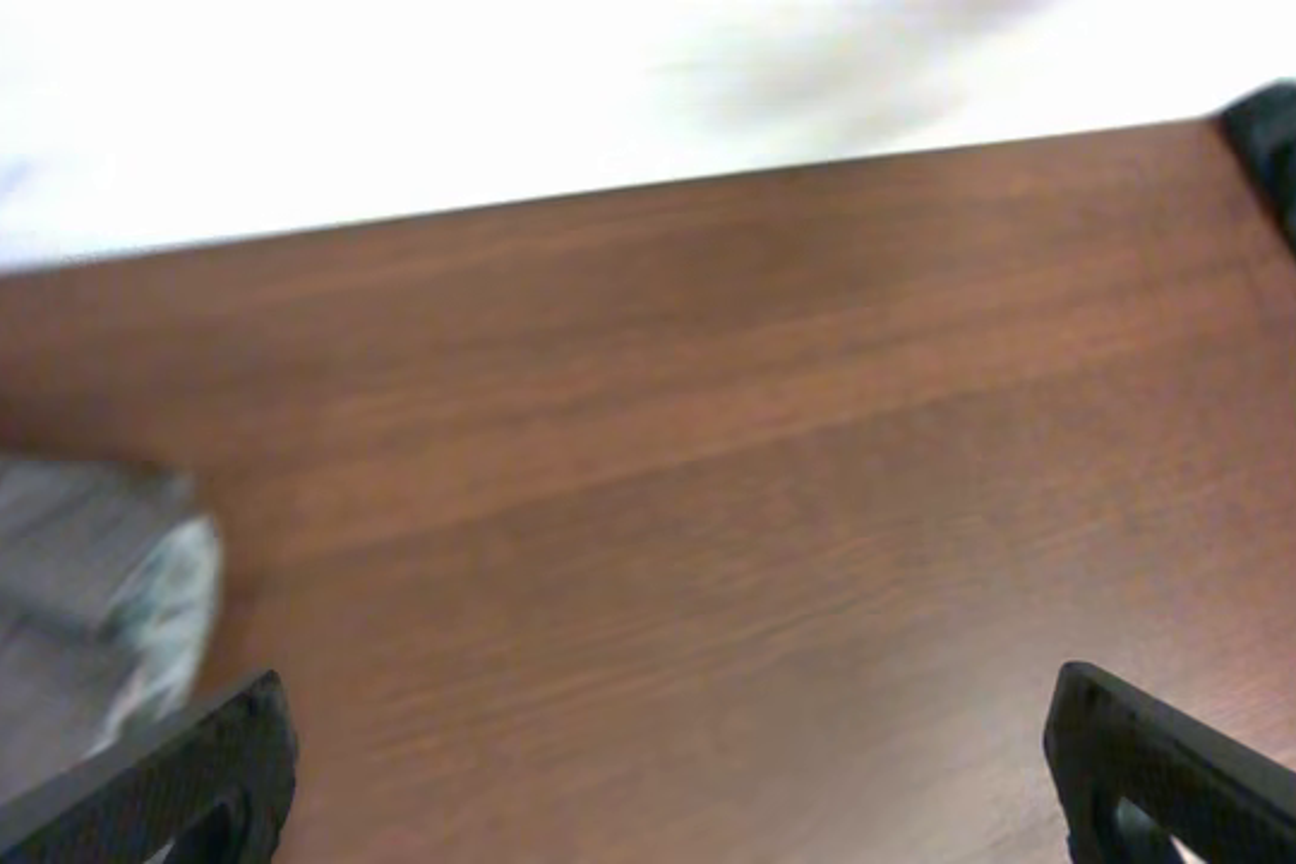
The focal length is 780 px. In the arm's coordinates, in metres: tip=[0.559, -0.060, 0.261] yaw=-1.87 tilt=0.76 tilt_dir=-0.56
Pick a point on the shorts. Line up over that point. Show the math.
Shorts: pixel (15, 610)
Spot straight below the gripper: (526, 665)
Error right in the image ≈ -0.161 m
Error up in the image ≈ 0.016 m
Image right, in the arm's axes = (cos(yaw), sin(yaw)) = (cos(-1.87), sin(-1.87)) = (-0.295, -0.956)
Image up, in the arm's axes = (-sin(yaw), cos(yaw)) = (0.956, -0.295)
Move = error right × image right + error up × image up = -0.161 × (-0.295, -0.956) + 0.016 × (0.956, -0.295) = (0.063, 0.149) m
Goal = tip + move = (0.559, -0.060) + (0.063, 0.149) = (0.622, 0.089) m
Distance to move = √(0.063² + 0.149²) = 0.162 m
Lined up before moving (within 0.02 m)? 0.162 ≥ 0.02, so no
